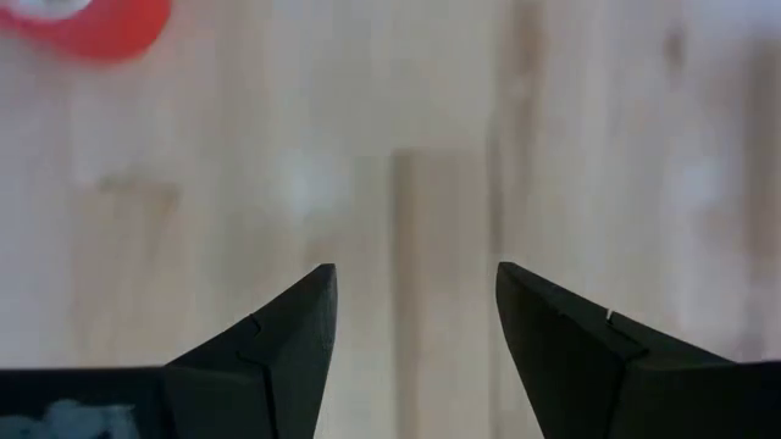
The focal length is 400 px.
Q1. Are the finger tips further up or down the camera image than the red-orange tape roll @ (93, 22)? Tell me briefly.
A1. In the camera image, the finger tips appear further down.

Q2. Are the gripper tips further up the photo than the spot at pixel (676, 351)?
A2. Yes.

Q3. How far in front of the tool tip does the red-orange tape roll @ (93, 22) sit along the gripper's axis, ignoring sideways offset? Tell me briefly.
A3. Around 0.056 m to go.

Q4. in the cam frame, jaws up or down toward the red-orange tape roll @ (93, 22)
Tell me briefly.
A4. Move the hand up.

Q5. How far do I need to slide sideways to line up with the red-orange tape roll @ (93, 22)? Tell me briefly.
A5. Roughly 0.114 m left.

